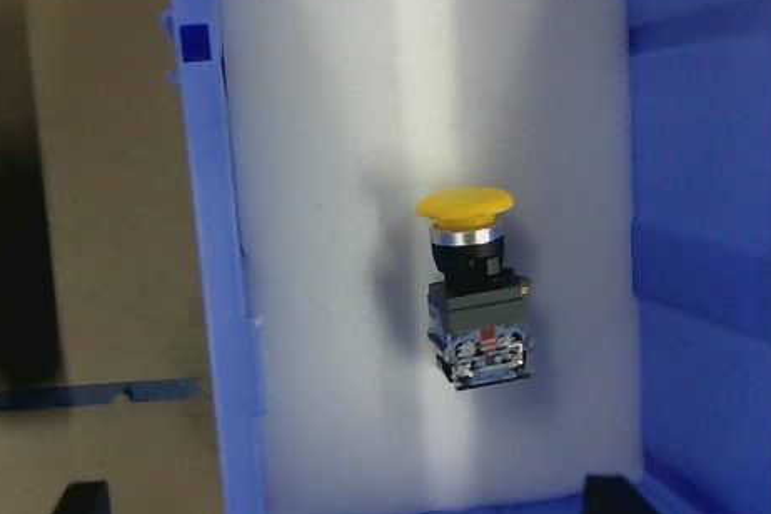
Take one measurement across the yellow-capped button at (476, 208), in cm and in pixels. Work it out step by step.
True span ≈ 3.6 cm
Opposite edges: (419, 214), (512, 205)
Span in pixels = √((512 - 419)² + (214 - 205)²) = 93 px
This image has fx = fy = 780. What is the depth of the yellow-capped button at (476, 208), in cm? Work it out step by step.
Distance = focal length × true span / span in pixels = 780 × 3.6 / 93 = 30.2 cm
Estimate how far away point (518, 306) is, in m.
0.311
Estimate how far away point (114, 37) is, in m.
0.350
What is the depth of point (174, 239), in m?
0.362
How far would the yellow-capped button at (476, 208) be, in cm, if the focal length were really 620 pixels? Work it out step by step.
Distance = focal length × true span / span in pixels = 620 × 3.6 / 93 = 24.0 cm
